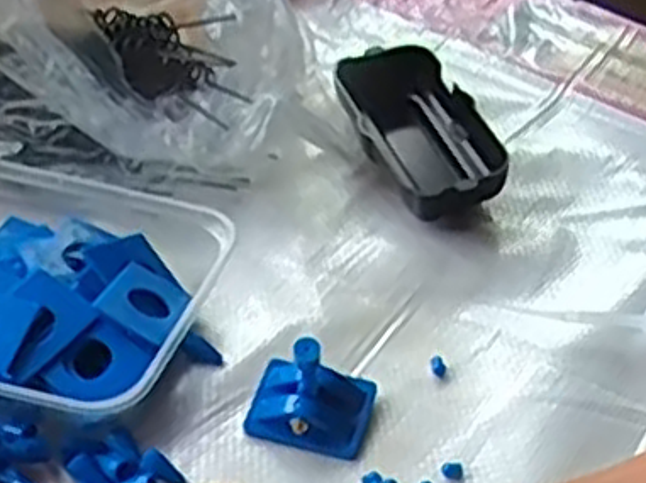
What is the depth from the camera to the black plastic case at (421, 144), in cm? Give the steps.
Edges: (367, 51), (472, 210)
Actual size across the line of sight ≈ 8.9 cm
Size in pixels = √((472 - 367)² + (210 - 51)²) = 191 px
Focal length ≈ 1050 px
Depth = focal length · actual size / size in pixels = 1050 · 8.9 / 191 = 48.9 cm
